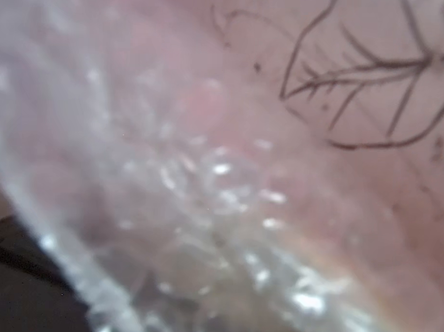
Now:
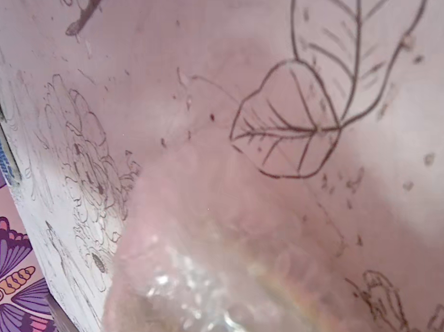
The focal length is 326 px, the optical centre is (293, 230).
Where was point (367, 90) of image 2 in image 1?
out of view
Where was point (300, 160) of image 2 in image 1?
[393, 118]
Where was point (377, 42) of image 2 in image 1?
out of view
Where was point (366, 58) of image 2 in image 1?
out of view
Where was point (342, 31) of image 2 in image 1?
out of view
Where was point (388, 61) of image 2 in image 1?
out of view
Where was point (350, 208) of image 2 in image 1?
out of view
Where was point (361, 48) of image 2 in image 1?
out of view
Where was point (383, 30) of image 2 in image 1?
out of view
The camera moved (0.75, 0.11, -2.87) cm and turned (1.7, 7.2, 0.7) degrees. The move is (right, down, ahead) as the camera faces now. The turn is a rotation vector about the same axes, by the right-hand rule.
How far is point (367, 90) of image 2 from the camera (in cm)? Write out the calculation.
In image 1: out of view, so can't triangulate
Depth ≈ 6.5 cm
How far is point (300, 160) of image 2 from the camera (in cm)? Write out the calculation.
In image 1: (393, 118)
Lens distortion: small, but non-square pixels can throw off triangulation
Depth ≈ 8.3 cm
